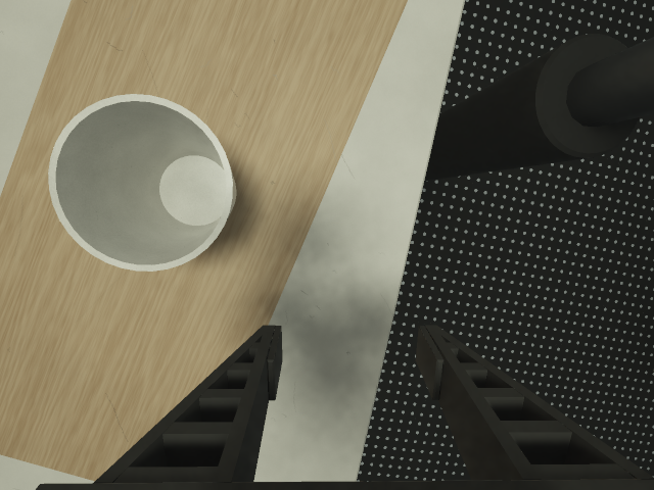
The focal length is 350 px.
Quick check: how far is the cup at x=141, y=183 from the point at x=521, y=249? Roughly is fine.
My estimate is 52 in.
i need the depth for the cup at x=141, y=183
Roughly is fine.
About 9 in from the camera.
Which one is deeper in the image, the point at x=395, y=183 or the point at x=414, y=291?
I'd go with the point at x=414, y=291.
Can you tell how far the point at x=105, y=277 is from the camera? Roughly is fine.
10 in, roughly.
